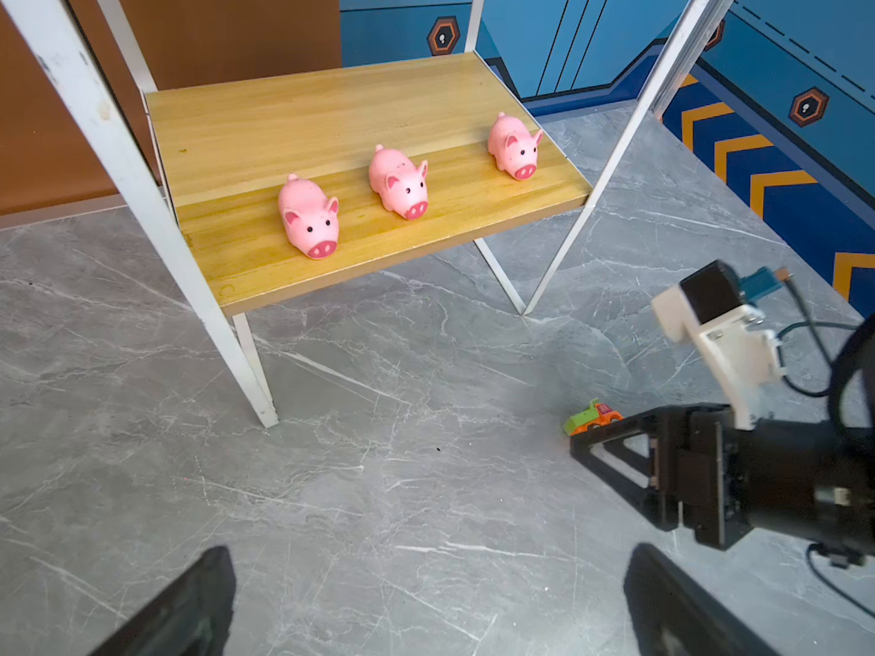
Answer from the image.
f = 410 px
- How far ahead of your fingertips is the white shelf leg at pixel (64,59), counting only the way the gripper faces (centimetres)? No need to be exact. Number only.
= 8
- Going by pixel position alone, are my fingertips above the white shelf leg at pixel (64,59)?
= no
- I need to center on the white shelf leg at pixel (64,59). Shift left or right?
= left
